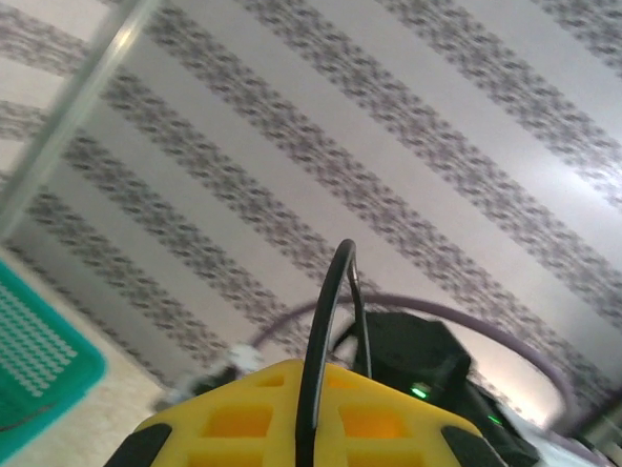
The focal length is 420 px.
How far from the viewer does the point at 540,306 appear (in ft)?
2.215

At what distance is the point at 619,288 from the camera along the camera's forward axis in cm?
65.5

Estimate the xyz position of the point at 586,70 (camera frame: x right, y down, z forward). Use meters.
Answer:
(0.403, -0.237, 0.606)

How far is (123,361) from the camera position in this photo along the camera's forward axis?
27.23 inches

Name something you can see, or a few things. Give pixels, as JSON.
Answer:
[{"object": "black cable", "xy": [311, 397]}]

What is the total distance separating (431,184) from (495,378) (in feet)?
1.140

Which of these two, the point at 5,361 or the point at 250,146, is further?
the point at 250,146

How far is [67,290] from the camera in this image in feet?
2.541

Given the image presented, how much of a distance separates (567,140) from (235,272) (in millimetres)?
571

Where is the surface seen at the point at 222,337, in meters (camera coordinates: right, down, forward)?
(-0.163, 0.189, 0.753)

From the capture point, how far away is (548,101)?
619 mm

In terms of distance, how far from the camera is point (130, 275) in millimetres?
755

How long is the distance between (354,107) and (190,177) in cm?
30.0

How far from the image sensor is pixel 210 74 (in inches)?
26.61

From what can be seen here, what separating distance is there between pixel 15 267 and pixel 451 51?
804 mm

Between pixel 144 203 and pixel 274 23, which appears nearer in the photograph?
pixel 274 23

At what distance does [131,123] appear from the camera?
70.7 cm

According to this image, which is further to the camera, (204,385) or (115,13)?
(115,13)
